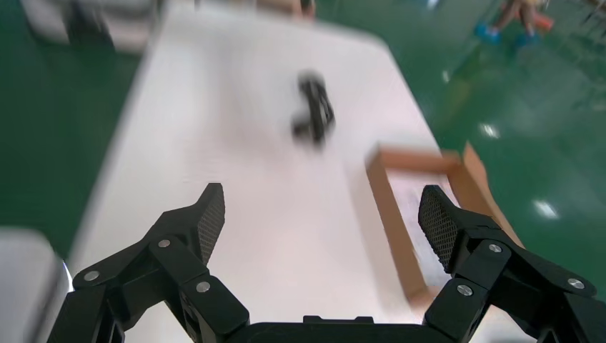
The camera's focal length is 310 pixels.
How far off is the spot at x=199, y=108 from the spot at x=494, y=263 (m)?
Estimated: 0.528 metres.
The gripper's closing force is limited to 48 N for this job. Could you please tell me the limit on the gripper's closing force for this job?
48 N
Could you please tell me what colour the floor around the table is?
Green
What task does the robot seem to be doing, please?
Possibly putting a dark object into a box
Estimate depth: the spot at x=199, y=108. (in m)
I'd estimate 0.540 metres.
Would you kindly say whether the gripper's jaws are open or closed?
The gripper's jaws are wide open.
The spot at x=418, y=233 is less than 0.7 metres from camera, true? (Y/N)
Y.
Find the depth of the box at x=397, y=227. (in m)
Roughly 0.444 metres from the viewpoint.
